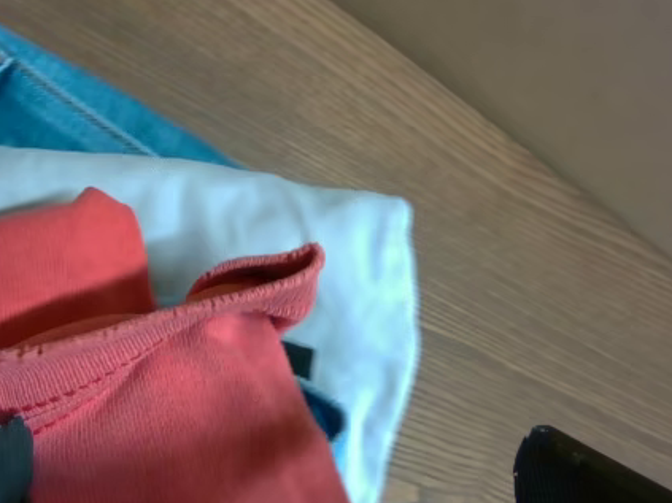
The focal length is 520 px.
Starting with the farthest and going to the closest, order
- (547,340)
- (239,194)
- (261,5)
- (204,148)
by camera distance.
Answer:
(547,340) → (261,5) → (204,148) → (239,194)

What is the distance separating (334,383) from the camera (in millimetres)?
165

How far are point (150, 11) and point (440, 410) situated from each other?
27.1 cm

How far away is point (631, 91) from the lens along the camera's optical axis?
34.2 centimetres

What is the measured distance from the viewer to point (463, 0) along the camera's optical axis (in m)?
0.310

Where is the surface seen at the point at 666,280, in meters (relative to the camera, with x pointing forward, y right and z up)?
(0.500, 0.296, -0.026)

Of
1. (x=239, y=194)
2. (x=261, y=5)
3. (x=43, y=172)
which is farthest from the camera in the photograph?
(x=261, y=5)

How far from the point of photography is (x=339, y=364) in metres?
0.166

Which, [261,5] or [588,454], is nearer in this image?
[588,454]

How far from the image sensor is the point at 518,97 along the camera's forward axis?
370mm

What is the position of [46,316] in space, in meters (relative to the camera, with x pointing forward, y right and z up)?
(0.110, -0.066, -0.015)

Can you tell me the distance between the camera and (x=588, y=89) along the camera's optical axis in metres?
0.349

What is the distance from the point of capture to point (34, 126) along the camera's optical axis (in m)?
0.155

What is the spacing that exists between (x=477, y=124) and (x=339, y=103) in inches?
4.83

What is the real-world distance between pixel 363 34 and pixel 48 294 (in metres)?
0.281

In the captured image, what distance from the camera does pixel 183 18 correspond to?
10.24 inches

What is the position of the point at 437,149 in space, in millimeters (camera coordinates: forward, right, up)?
(354, 66, 67)

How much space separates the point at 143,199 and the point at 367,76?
22.0 cm

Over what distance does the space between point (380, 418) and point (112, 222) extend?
0.340 feet

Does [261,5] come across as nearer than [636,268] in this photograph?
Yes

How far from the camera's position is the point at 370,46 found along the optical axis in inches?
13.25

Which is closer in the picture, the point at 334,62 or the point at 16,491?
the point at 16,491

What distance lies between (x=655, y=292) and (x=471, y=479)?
278mm
